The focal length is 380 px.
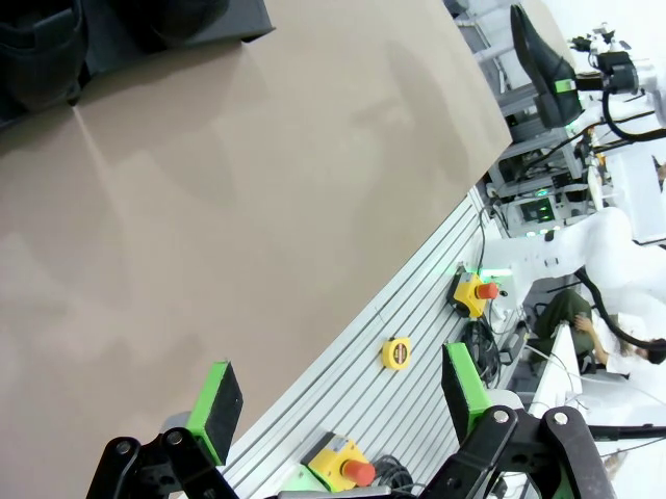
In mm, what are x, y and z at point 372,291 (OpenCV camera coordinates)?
(49, 47, 494)

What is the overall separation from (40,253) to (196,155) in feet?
0.601

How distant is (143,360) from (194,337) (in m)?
0.055

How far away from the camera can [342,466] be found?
51.4 centimetres

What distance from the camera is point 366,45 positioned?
569 mm

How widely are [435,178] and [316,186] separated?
26.6 cm

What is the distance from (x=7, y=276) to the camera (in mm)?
229

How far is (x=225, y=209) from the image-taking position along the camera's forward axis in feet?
1.231

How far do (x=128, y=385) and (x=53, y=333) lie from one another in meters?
0.081

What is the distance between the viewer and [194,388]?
0.327 meters

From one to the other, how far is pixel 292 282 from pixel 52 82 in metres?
0.310

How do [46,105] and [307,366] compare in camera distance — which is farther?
[307,366]

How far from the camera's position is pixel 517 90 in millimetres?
2617

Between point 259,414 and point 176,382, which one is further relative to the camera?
point 259,414

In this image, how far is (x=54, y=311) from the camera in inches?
10.03

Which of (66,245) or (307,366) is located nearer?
(66,245)

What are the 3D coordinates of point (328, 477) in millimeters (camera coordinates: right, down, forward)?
(-10, 335, 504)

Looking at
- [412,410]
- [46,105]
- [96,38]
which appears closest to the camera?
[46,105]

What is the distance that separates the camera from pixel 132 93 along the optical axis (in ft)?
1.046

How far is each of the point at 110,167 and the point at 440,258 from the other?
70.7 centimetres

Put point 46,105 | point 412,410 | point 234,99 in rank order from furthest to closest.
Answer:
1. point 412,410
2. point 234,99
3. point 46,105

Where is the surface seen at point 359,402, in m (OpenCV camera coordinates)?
(0.043, 0.260, 0.634)

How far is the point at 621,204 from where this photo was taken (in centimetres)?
225.9
